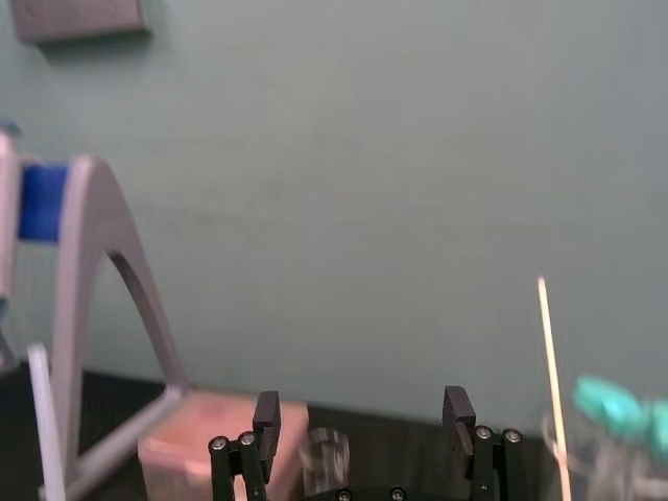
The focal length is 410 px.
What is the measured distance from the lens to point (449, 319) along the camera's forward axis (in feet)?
2.261

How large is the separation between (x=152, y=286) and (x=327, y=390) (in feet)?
1.538

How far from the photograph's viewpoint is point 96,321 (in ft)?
2.885

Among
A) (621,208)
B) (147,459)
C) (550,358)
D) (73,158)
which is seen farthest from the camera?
(73,158)

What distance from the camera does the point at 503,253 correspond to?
2.106 ft

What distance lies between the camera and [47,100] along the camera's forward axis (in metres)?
0.787

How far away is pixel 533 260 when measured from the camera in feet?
2.077

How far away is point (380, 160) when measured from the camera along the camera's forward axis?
658 millimetres

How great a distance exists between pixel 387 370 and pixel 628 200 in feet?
1.511

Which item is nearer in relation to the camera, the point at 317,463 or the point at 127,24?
the point at 317,463

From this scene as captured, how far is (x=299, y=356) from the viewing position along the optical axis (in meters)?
0.781

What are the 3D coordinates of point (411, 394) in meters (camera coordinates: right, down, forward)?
(0.133, 0.247, 0.740)

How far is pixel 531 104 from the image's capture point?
586mm

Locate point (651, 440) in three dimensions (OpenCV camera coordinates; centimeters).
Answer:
(17.6, 10.3, 22.9)

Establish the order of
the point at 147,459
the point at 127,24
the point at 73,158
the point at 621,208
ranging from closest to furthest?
the point at 147,459
the point at 621,208
the point at 127,24
the point at 73,158

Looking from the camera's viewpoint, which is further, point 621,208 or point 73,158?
point 73,158

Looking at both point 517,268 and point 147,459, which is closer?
point 147,459

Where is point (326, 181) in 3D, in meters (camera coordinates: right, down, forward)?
(-0.020, -0.127, 0.687)

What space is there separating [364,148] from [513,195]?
0.239 m

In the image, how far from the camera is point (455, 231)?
653mm

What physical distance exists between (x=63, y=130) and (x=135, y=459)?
69.5 cm

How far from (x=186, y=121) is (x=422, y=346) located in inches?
22.53

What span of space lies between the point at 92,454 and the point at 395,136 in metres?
0.555
